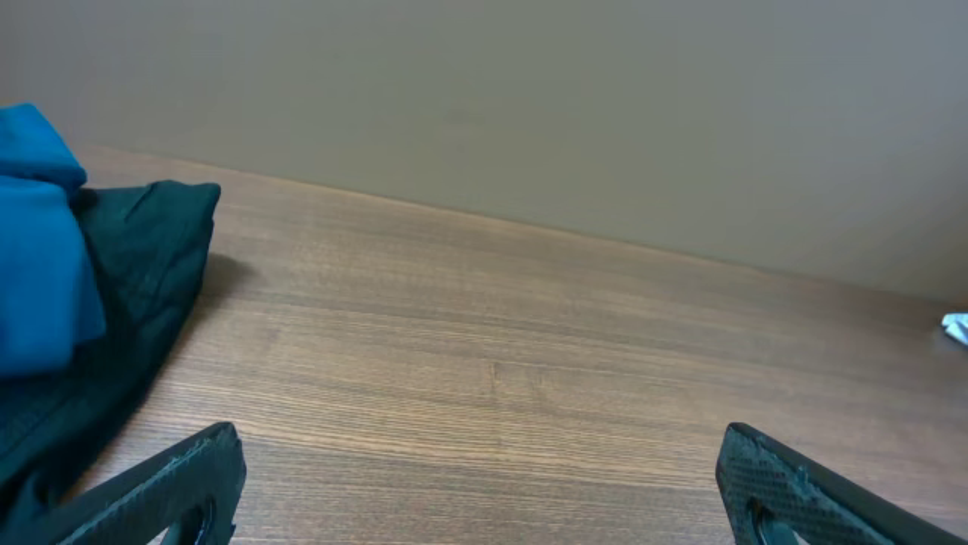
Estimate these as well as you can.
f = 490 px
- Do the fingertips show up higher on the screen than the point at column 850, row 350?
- nope
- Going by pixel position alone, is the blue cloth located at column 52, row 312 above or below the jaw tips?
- above
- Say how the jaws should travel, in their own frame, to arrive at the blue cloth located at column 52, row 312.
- left by 20.8 cm, down by 4.8 cm, forward by 13.1 cm
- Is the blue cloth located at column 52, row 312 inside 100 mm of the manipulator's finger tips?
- nope
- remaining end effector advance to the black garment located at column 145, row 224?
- 24.6 cm
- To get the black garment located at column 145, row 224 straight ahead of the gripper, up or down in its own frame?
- down
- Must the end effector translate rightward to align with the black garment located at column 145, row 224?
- nope
